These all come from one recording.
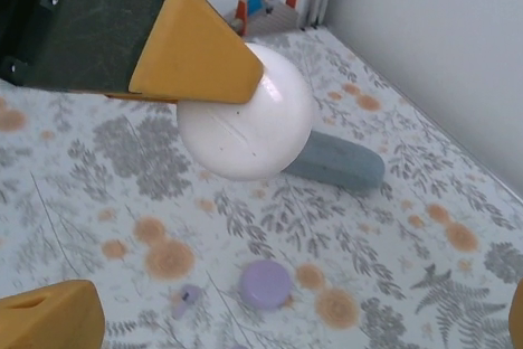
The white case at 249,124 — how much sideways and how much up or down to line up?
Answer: left: 1.9 cm, up: 1.1 cm
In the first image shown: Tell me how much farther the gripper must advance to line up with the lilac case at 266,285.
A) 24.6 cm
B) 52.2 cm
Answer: A
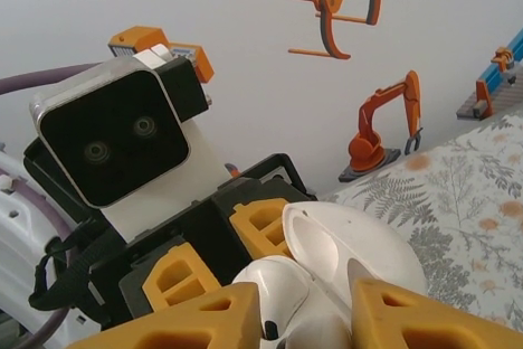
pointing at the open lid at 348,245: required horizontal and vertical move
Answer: right: 0.9 cm, up: 0.7 cm
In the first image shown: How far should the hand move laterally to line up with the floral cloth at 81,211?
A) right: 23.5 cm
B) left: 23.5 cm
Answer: B
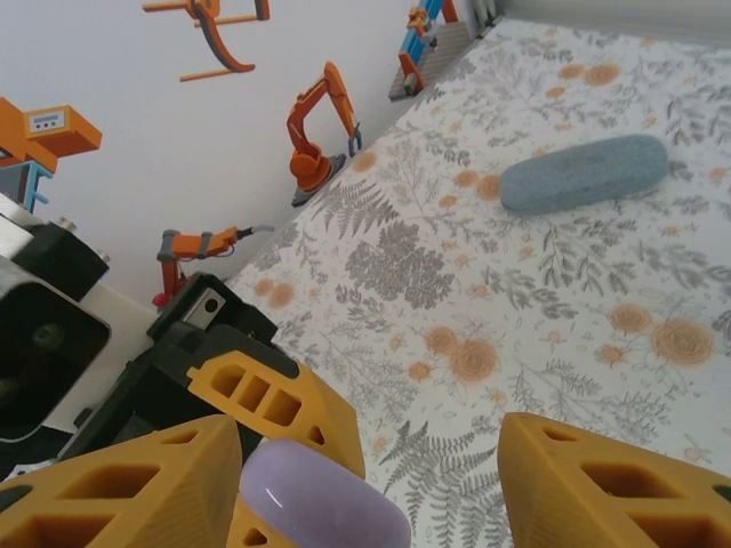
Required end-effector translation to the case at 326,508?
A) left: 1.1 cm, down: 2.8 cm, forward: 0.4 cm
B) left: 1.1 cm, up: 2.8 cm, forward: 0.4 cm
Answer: A
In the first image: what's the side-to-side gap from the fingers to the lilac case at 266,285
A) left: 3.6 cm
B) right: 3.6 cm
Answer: A
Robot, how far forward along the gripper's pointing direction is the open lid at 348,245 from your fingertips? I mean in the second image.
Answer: 1.0 cm
